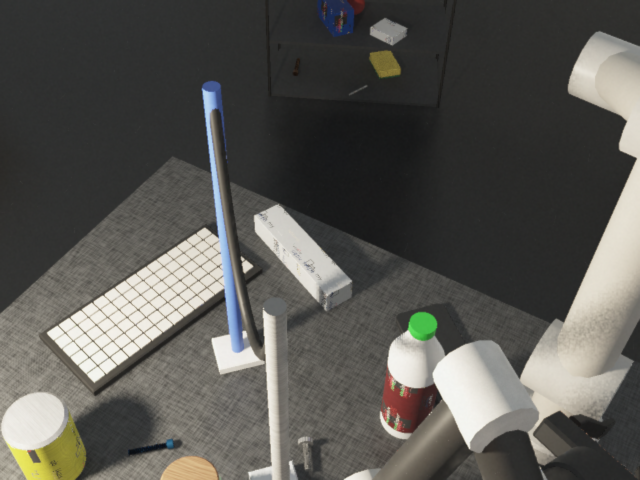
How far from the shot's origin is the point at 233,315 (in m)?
1.010

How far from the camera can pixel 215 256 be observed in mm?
1191

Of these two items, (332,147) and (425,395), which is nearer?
(425,395)

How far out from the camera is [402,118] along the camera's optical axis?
94.51 inches

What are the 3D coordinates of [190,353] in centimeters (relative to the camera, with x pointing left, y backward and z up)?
(17.9, -108.9, -15.7)

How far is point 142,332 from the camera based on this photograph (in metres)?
1.094

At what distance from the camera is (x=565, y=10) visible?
2.831m

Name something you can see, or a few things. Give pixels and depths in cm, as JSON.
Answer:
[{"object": "bottle", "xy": [411, 377], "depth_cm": 90.3}, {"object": "box", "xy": [303, 257], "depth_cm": 116.2}]

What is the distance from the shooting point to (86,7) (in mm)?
2784

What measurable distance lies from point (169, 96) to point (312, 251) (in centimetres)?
143.7

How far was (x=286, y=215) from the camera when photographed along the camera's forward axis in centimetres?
121.9

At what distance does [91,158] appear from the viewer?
225.2cm

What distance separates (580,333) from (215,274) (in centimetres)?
53.8

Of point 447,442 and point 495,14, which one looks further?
point 495,14

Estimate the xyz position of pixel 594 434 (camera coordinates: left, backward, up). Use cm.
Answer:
(-29.8, -85.8, -21.1)

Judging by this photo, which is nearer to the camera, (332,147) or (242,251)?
(242,251)

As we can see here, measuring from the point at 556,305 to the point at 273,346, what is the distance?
1.403m

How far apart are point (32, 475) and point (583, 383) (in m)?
0.642
